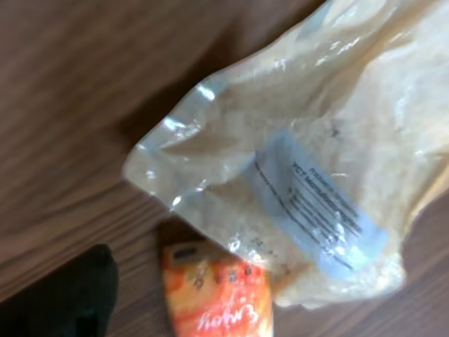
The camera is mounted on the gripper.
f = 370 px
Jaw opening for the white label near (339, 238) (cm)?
3.0
